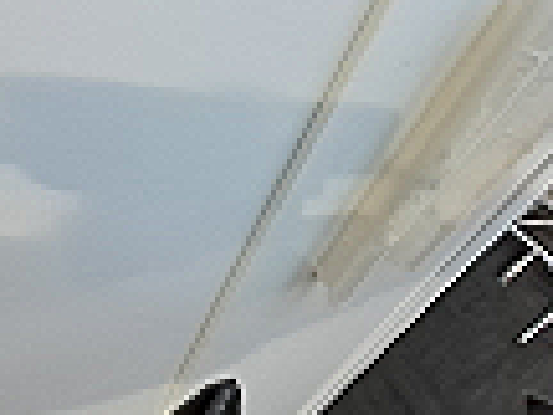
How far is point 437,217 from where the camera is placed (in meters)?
0.29

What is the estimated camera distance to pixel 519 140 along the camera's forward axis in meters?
0.26

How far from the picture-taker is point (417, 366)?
1.42 meters

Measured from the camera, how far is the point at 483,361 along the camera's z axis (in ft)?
5.03

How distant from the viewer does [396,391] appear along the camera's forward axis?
1329 millimetres

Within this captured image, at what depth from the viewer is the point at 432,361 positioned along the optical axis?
1.46 m

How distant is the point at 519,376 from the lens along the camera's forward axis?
1535 mm

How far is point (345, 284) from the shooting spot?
28.9cm

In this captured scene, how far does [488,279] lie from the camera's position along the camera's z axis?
6.126 feet
